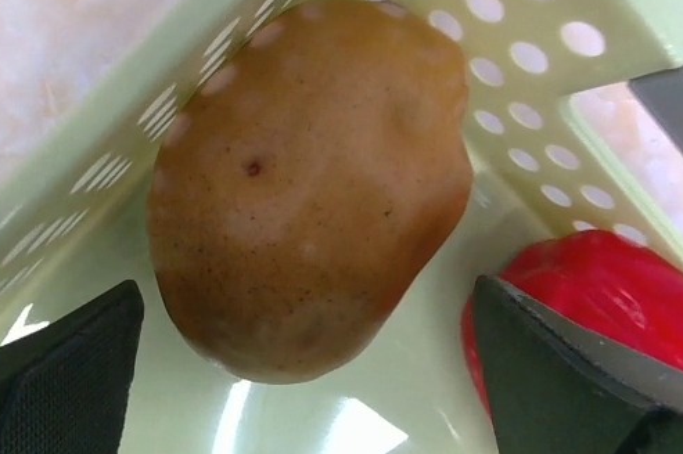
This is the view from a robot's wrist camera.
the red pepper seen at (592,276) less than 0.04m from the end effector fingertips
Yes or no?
No.
